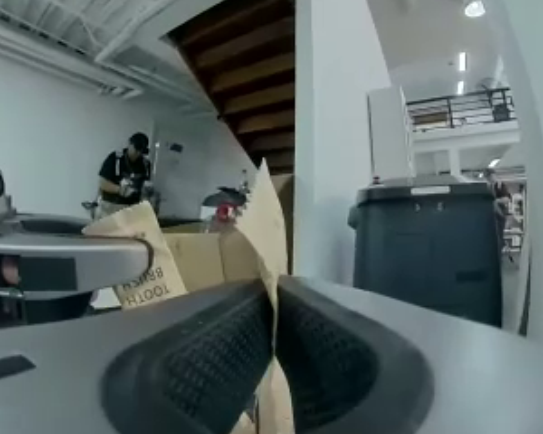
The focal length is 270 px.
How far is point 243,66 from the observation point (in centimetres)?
220.7

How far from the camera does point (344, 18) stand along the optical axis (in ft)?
4.981

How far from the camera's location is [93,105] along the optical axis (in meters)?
2.769

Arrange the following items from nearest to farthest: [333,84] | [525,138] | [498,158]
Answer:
[525,138]
[333,84]
[498,158]

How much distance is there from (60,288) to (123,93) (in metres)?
3.525

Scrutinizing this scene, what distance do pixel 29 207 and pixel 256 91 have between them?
266.7 centimetres

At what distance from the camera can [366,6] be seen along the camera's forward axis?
89.02 inches

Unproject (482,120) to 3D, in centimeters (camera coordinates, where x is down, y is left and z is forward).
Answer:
(-194.8, -489.9, 503.0)

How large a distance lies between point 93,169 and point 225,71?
6.508ft

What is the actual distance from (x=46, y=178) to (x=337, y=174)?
3.004 metres

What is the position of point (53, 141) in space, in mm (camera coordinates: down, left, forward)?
(-680, 2422, 2484)

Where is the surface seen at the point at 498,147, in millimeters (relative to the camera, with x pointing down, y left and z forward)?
(-1241, -5054, 4847)

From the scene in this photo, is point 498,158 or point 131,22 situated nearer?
point 131,22

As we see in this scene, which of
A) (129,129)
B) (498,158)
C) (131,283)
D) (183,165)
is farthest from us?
(498,158)

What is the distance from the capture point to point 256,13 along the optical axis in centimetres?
164.2

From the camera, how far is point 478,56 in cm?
459.9

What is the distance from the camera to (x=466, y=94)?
5132 mm

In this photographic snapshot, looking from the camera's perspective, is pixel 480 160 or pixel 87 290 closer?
pixel 87 290

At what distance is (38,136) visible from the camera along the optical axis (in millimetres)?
2348

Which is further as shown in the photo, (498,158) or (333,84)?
(498,158)

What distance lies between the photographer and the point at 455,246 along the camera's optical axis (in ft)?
2.824

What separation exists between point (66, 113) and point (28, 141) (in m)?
0.547

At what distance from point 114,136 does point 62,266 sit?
3.596 meters
